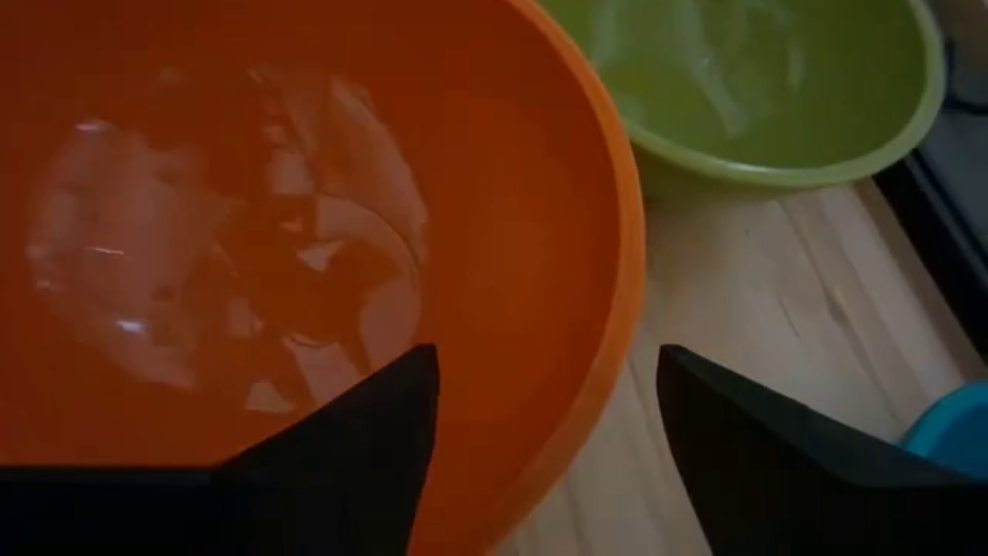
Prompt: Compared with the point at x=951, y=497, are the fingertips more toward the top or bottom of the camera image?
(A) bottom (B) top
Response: (B)

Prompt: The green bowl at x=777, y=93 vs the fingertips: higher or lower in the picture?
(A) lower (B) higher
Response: (B)

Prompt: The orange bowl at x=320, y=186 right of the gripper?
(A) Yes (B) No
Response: (B)

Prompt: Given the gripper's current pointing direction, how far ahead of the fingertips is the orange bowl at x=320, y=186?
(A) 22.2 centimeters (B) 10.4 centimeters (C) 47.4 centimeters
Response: (B)

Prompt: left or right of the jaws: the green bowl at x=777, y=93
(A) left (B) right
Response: (B)

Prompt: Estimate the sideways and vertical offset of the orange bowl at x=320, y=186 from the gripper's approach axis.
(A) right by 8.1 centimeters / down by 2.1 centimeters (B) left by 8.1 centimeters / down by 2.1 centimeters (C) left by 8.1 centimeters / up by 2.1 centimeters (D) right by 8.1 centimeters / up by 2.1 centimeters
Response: (C)

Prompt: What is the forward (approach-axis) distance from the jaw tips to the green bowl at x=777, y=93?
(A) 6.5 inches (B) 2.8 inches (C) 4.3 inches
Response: (A)

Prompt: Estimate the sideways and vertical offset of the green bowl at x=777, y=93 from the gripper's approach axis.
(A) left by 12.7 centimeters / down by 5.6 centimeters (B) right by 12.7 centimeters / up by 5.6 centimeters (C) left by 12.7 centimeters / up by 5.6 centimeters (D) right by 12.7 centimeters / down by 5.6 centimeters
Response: (B)

